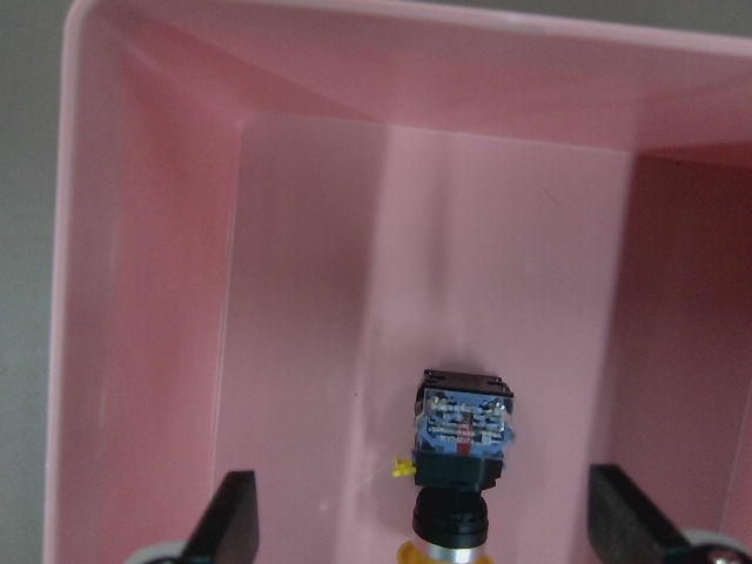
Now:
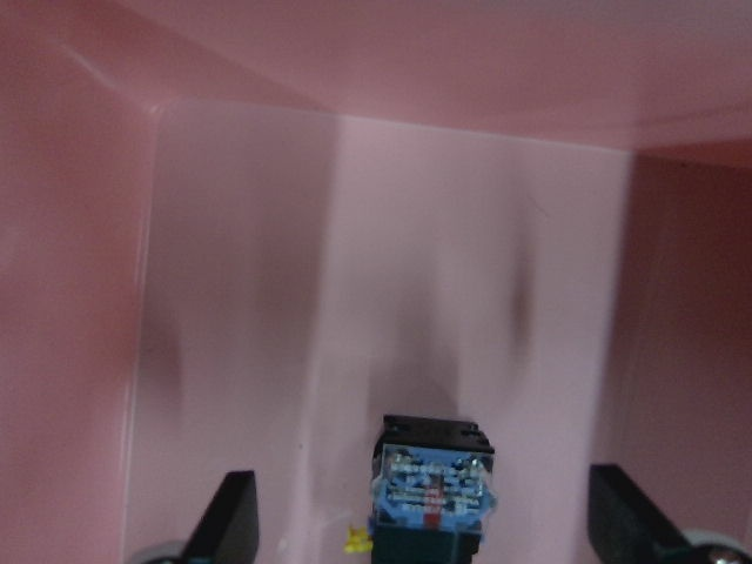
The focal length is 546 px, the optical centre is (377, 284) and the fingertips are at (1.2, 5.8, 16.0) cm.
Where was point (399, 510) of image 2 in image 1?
[437, 440]
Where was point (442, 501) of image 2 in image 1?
[471, 433]
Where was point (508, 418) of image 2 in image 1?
[526, 374]
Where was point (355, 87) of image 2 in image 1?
[402, 105]
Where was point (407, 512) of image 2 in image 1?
[443, 442]
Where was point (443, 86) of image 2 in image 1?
[473, 104]
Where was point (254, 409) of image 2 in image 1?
[317, 365]
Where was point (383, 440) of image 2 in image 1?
[424, 386]
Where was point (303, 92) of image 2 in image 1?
[359, 108]
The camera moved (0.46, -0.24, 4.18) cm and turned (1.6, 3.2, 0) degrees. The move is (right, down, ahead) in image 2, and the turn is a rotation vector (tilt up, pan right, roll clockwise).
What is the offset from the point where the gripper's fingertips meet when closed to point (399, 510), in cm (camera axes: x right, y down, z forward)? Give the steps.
In image 1: (437, 440)
Lens distortion: small
Without the rotation = (437, 440) rotated by (-1.6, -3.2, 0) degrees = (407, 456)
Shift in y = 456 - 510 = -54 px
Pixels from centre = 456 - 284 = 172 px
Depth = (focal length * move down - pixels from centre * move ahead) / shift = (546 * (-0.24) - 172 * 4.18) / (-54) = (-131.04 - 718.96) / (-54) = -850 / (-54) = 15.7 cm
Right of the camera = (x - centre x) * depth / focal length = (399 - 377) * 15.7 / 546 = 0.6 cm
Down from the camera = (y - centre y) * depth / focal length = (510 - 284) * 15.7 / 546 = 6.5 cm
Offset = (right, down, depth) - fingertips = (0.6, 6.5, 15.7) - (1.2, 5.8, 16.0) = (-0.6, 0.7, -0.3) cm
Between the fingers? yes
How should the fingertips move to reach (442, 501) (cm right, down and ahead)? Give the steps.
In image 1: (471, 433)
Lens distortion: small
Without the rotation = (471, 433) rotated by (-1.6, -3.2, 0) degrees = (440, 448)
Shift in y = 448 - 501 = -53 px
Pixels from centre = 448 - 284 = 164 px
Depth = (focal length * move down - pixels from centre * move ahead) / shift = (546 * (-0.24) - 164 * 4.18) / (-53) = (-131.04 - 685.52) / (-53) = -816.56 / (-53) = 15.4 cm
Right of the camera = (x - centre x) * depth / focal length = (442 - 377) * 15.4 / 546 = 1.8 cm
Down from the camera = (y - centre y) * depth / focal length = (501 - 284) * 15.4 / 546 = 6.1 cm
Offset = (right, down, depth) - fingertips = (1.8, 6.1, 15.4) - (1.2, 5.8, 16.0) = (0.6, 0.3, -0.6) cm
Between the fingers? yes
